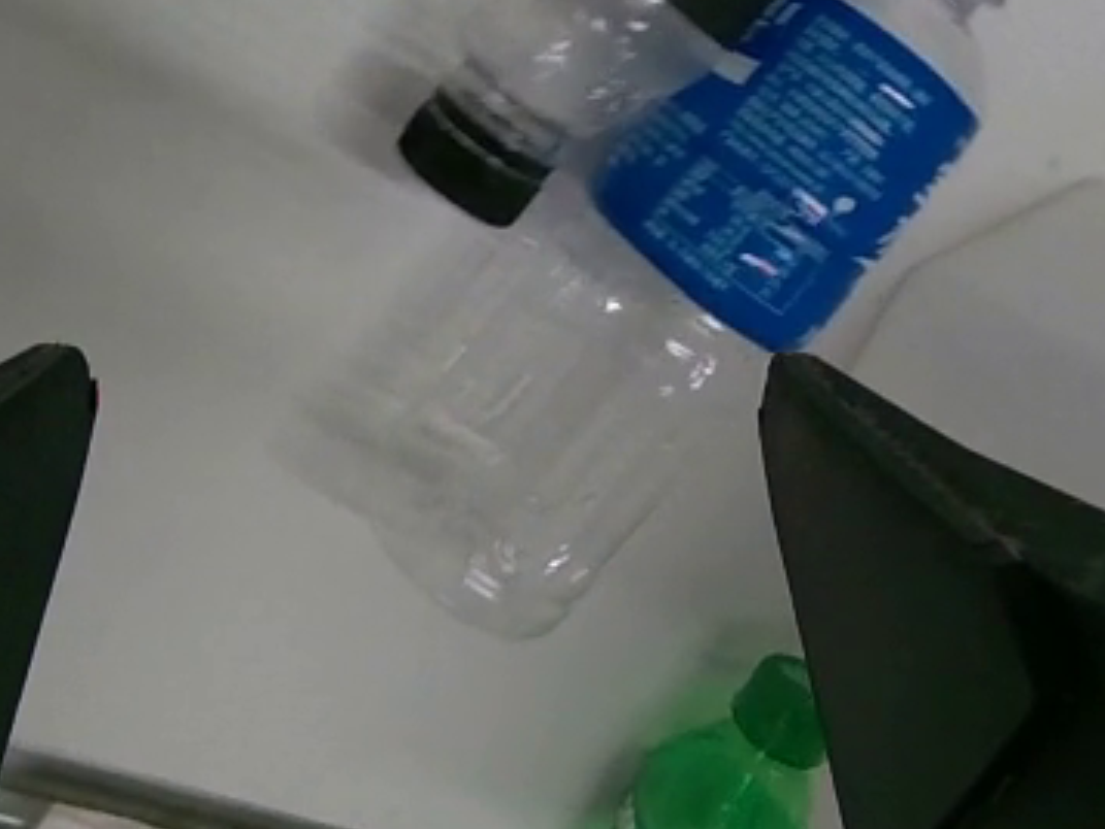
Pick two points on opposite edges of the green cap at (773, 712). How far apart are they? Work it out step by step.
True size ≈ 3.2 cm
Edge pixels: (761, 661), (787, 766)
Size in pixels = √((787 - 761)² + (766 - 661)²) = 108 px
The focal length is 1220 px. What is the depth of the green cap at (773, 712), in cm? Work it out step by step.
Distance from the camera = focal length · true size / size in pixels = 1220 · 3.2 / 108 = 36.1 cm
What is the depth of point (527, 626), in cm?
38.0
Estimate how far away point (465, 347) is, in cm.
32.6
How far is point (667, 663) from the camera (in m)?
0.402
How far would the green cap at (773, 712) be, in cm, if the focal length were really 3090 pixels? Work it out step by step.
Distance from the camera = focal length · true size / size in pixels = 3090 · 3.2 / 108 = 91.6 cm
